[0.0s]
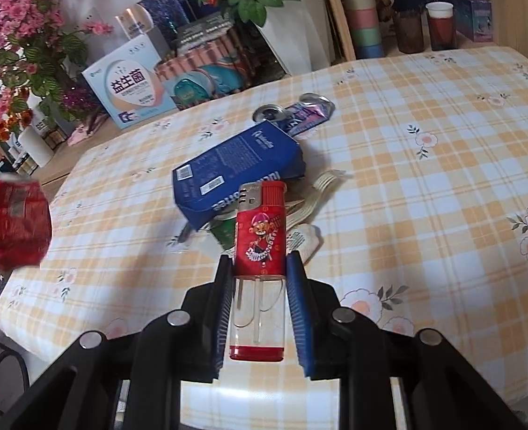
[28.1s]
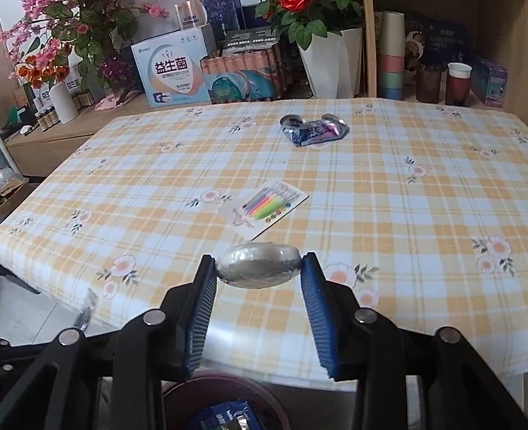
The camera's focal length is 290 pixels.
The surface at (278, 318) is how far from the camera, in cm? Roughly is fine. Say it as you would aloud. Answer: Twenty-seven centimetres
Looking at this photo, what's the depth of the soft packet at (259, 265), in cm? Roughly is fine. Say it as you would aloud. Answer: Twelve centimetres
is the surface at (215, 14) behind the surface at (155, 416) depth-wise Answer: Yes
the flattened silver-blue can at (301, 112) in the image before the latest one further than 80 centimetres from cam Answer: No
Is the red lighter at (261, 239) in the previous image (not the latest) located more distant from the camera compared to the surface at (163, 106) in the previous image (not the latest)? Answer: No
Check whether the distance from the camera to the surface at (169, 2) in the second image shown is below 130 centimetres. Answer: Yes
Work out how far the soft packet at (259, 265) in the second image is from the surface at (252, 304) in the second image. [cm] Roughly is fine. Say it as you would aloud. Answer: Eighteen centimetres
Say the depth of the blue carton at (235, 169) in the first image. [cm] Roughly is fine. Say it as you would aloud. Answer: Thirty-two centimetres
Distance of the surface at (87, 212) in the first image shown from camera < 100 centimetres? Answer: Yes
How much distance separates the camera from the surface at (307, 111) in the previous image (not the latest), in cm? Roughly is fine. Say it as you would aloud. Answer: Forty-three centimetres
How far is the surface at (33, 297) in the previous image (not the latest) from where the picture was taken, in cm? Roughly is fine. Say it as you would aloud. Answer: Thirty-nine centimetres
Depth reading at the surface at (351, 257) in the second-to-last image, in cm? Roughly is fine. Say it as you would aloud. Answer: Twenty-six centimetres
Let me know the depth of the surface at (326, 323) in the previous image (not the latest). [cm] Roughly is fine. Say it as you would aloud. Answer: Eight centimetres
